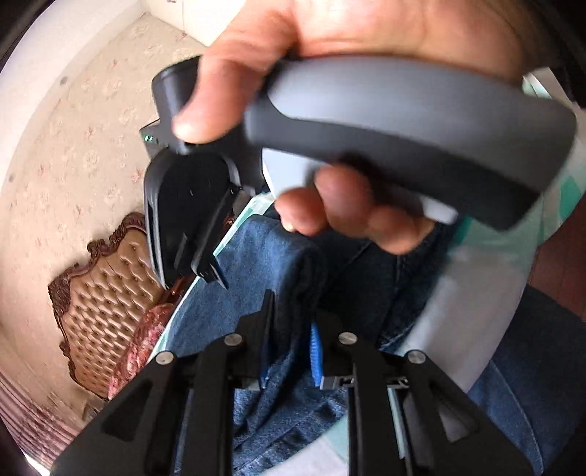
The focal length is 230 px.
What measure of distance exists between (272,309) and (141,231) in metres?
1.58

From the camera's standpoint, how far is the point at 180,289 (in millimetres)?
1111

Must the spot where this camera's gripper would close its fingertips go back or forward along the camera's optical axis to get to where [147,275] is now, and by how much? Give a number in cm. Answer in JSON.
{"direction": "forward", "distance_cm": 122.3}

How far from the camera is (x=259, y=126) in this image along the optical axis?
0.233ft

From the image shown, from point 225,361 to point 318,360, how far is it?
0.111 ft

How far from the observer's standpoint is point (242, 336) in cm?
8.2

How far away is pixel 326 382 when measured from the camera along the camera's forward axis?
0.218 ft

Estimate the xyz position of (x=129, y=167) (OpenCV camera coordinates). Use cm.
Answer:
(-115.1, -52.4, 122.9)

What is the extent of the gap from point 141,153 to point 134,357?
1.36 meters

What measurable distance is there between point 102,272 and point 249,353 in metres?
1.81

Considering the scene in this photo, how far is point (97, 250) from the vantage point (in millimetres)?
1190

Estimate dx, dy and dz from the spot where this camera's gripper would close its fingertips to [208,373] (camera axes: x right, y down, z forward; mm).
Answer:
(-26, 7, -71)

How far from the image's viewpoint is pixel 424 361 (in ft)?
0.21

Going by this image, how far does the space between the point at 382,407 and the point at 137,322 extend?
1.91 metres

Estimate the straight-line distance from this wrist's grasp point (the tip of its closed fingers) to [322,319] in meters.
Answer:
0.04

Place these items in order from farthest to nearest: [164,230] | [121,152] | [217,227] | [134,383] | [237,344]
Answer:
[121,152], [217,227], [164,230], [237,344], [134,383]

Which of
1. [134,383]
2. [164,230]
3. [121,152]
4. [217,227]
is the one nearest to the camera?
[134,383]

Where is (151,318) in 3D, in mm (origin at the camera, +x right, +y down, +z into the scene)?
(-901, 493, 1181)

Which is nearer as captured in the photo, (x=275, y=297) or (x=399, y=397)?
(x=399, y=397)

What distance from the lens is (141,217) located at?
1292 mm

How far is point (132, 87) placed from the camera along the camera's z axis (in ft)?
3.51

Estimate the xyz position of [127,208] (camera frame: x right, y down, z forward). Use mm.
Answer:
(-1176, -232, 1290)

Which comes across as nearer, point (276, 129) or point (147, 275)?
point (276, 129)

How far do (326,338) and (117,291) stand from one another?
182.2 centimetres

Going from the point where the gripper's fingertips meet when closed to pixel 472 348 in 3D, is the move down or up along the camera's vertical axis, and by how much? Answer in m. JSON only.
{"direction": "down", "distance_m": 0.028}

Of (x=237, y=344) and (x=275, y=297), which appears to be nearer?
(x=237, y=344)

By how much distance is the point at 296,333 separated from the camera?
108 mm
